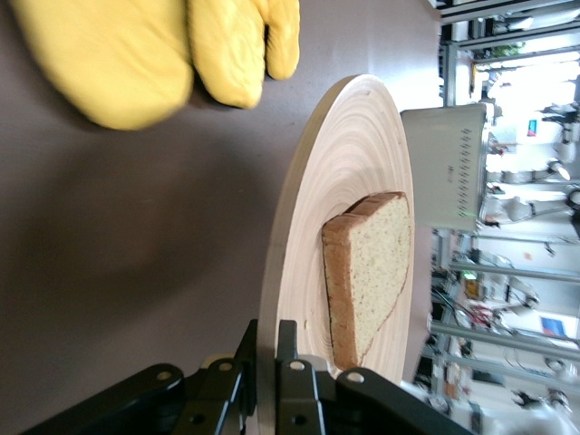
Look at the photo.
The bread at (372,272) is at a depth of 247 mm.
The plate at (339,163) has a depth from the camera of 223 mm.
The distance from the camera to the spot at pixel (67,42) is 161 mm.
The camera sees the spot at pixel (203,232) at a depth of 271 mm.
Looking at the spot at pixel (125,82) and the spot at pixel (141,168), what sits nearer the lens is the spot at pixel (125,82).
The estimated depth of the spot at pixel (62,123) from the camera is 176 mm.
